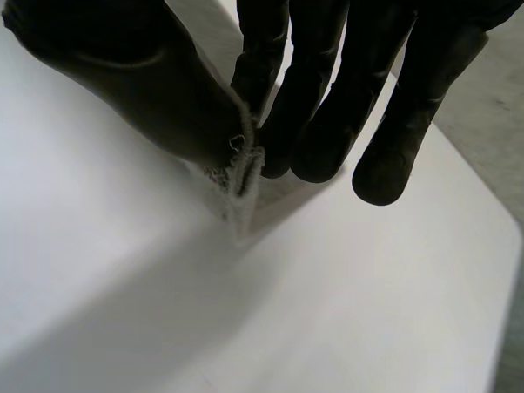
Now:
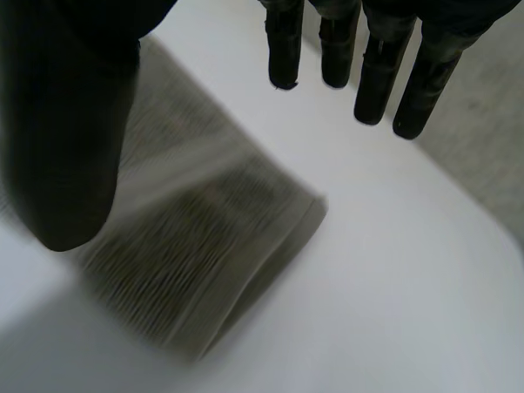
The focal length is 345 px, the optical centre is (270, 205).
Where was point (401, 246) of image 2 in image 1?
[401, 216]
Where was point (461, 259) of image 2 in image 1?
[455, 234]
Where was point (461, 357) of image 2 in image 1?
[428, 302]
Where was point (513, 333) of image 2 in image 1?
[484, 297]
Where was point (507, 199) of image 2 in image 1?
[517, 190]
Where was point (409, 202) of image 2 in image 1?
[419, 183]
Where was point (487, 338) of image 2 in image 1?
[457, 295]
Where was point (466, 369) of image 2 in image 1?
[429, 311]
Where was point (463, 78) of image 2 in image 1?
[492, 77]
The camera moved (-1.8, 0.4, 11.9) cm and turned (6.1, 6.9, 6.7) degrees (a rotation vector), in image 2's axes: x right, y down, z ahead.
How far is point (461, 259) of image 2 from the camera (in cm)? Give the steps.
Same point in image 1: (455, 234)
Lens distortion: small
Without the rotation = (455, 234) rotated by (-6.1, -6.9, -6.7) degrees = (410, 250)
Disparity in x = 410 - 461 = -51 px
Pixels from centre = 410 - 270 = 140 px
Depth = (focal length × move right - pixels from centre × move ahead) / disparity = (345 × (-1.8) - 140 × 11.9) / (-51) = (-621 - 1666) / (-51) = -2287 / (-51) = 44.8 cm
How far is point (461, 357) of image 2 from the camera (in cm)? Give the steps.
Same point in image 1: (428, 302)
Lens distortion: small
Without the rotation = (428, 302) rotated by (-6.1, -6.9, -6.7) degrees = (396, 320)
Disparity in x = 396 - 461 = -65 px
Pixels from centre = 396 - 270 = 126 px
Depth = (focal length × move right - pixels from centre × move ahead) / disparity = (345 × (-1.8) - 126 × 11.9) / (-65) = (-621 - 1499.4) / (-65) = -2120.4 / (-65) = 32.6 cm
